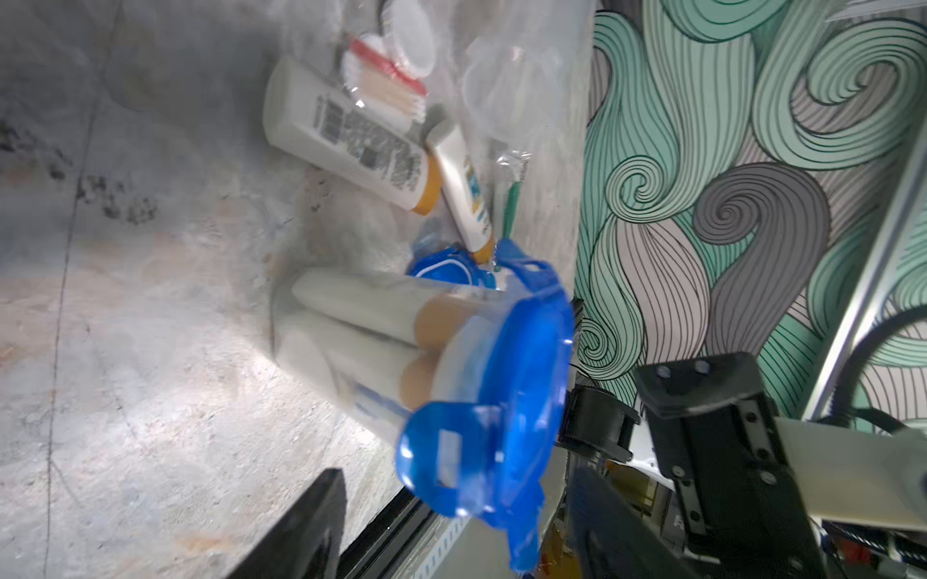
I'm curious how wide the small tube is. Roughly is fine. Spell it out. three centimetres
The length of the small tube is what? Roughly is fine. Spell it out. twelve centimetres
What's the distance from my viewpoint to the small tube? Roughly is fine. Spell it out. twenty-seven centimetres
